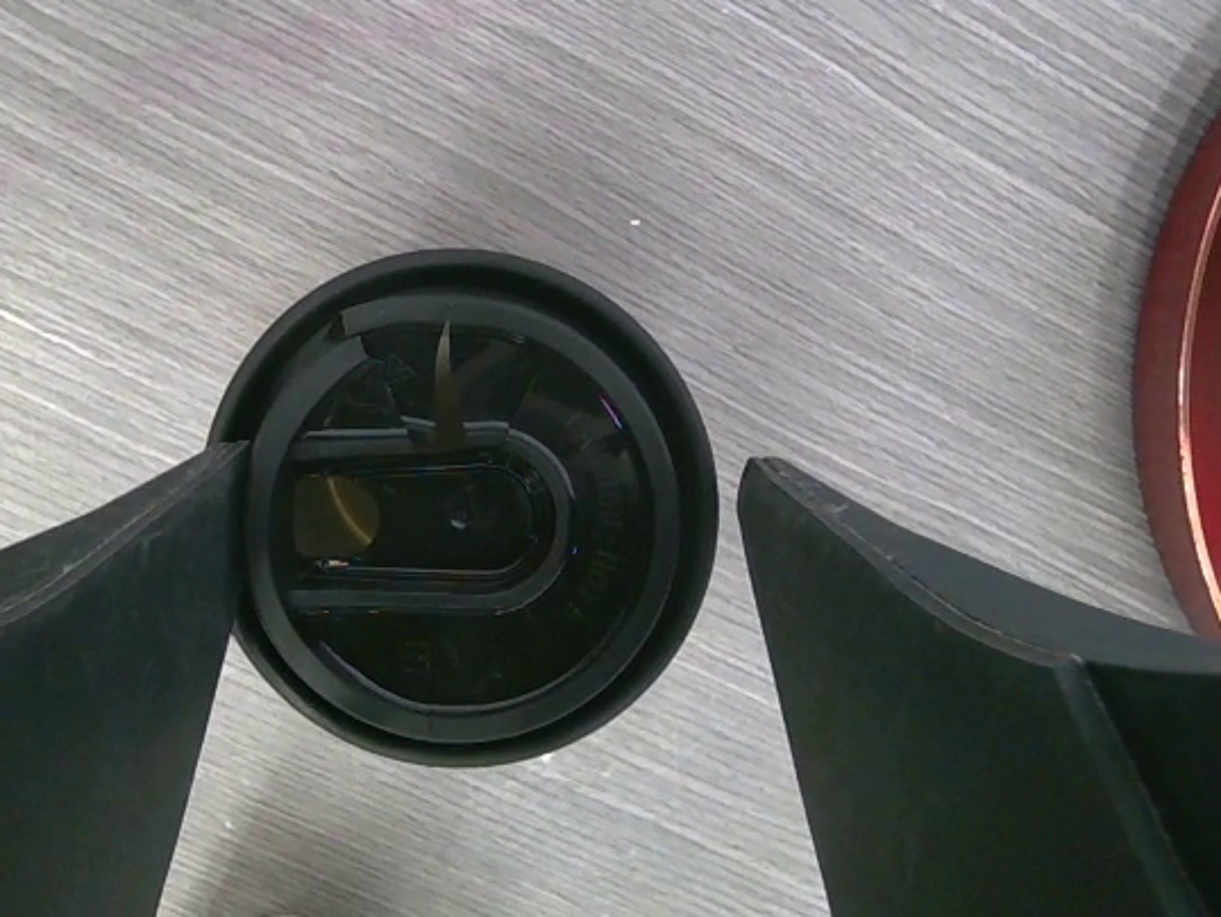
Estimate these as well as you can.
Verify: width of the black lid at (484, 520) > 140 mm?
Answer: No.
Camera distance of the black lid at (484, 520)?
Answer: Approx. 142 mm.
